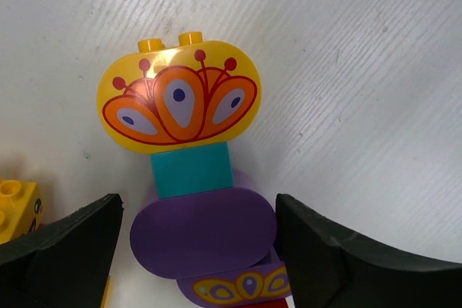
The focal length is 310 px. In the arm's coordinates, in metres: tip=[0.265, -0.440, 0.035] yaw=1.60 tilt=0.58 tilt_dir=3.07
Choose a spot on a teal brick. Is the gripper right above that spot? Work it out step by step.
Teal brick: at (185, 171)
Where the gripper would land: (196, 200)
Error right in the picture ≈ -0.004 m
Error up in the picture ≈ 0.022 m
Picture right, in the arm's axes = (cos(yaw), sin(yaw)) = (cos(1.60), sin(1.60)) = (-0.029, 1.000)
Picture up, in the arm's axes = (-sin(yaw), cos(yaw)) = (-1.000, -0.029)
Move = error right × picture right + error up × picture up = -0.004 × (-0.029, 1.000) + 0.022 × (-1.000, -0.029) = (-0.022, -0.005) m
Goal = tip + move = (0.265, -0.440) + (-0.022, -0.005) = (0.243, -0.445) m
Distance to move = √((-0.022)² + (-0.005)²) = 0.023 m
Lined up (within 0.02 m)? 0.023 ≥ 0.02, so no
